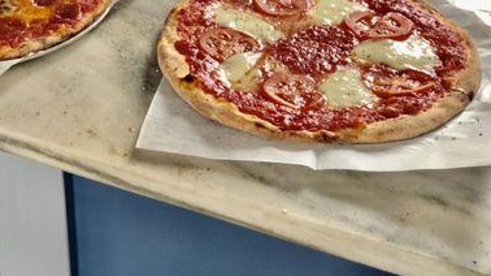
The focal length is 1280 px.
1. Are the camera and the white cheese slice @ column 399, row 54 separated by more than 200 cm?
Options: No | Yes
No
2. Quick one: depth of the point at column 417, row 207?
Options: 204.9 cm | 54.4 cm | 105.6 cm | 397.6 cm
105.6 cm
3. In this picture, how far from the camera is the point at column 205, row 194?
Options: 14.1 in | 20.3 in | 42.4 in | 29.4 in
42.4 in
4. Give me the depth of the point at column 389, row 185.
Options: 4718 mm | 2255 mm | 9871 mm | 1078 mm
1078 mm
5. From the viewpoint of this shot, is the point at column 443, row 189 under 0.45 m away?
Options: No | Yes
No
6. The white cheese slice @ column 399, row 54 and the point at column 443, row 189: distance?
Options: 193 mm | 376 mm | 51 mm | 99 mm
193 mm
